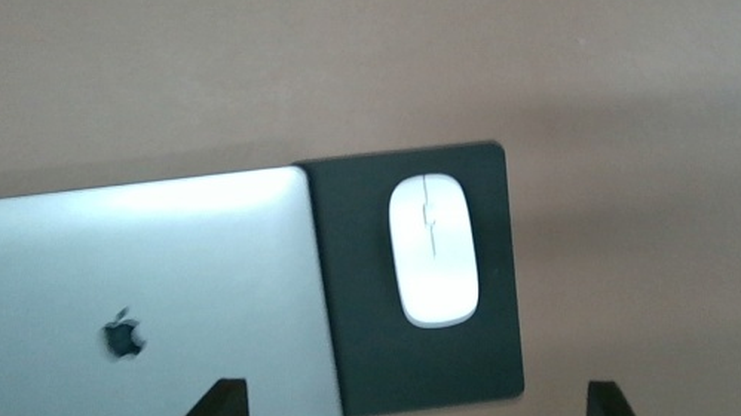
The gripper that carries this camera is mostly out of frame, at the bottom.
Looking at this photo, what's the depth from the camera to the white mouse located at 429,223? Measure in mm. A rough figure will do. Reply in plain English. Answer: 422 mm from the camera.
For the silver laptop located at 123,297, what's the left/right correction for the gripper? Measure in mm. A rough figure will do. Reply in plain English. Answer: Maybe 229 mm left.
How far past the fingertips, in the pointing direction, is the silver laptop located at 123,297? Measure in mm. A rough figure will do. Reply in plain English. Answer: 247 mm ahead.
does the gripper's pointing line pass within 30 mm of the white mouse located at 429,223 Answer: Yes
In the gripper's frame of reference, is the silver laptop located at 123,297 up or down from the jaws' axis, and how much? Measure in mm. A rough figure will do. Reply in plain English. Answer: It's 36 mm down.
